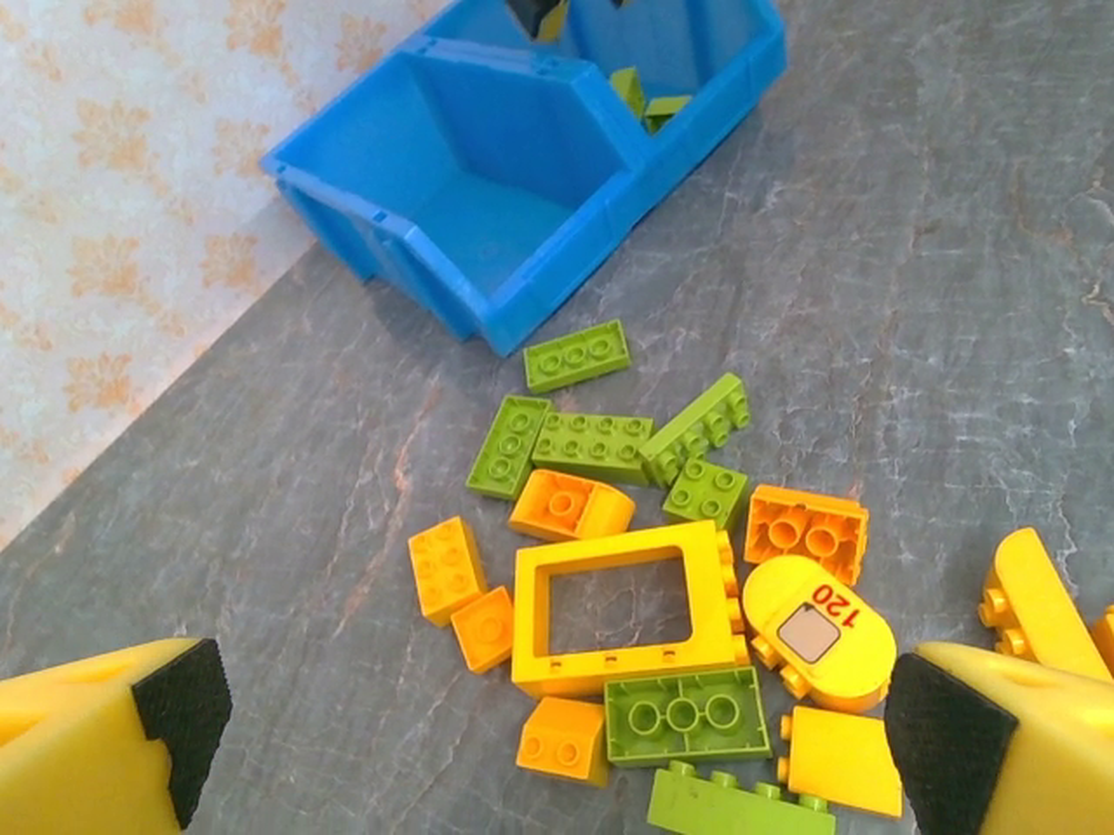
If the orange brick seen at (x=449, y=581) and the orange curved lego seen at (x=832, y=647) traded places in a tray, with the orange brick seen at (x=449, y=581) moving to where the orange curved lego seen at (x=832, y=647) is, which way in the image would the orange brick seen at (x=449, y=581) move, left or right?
Right
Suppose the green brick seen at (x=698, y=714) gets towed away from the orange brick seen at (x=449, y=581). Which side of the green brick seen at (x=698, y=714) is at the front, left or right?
Right
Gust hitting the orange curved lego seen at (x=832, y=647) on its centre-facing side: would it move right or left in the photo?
Right
